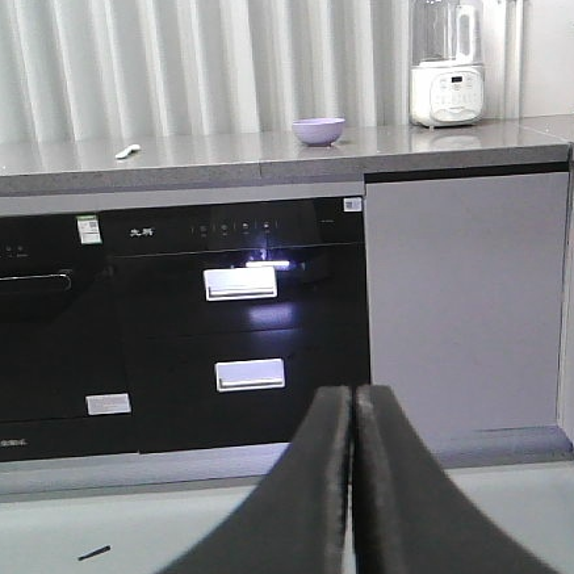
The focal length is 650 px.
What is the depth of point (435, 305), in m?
1.536
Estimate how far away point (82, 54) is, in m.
1.945
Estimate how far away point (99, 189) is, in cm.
141.1
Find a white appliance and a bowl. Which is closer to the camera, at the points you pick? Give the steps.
White appliance: pixel (448, 68), depth ≈ 177.0 cm
Bowl: pixel (313, 130), depth ≈ 155.3 cm
Depths: 155.3 < 177.0
Closer: bowl
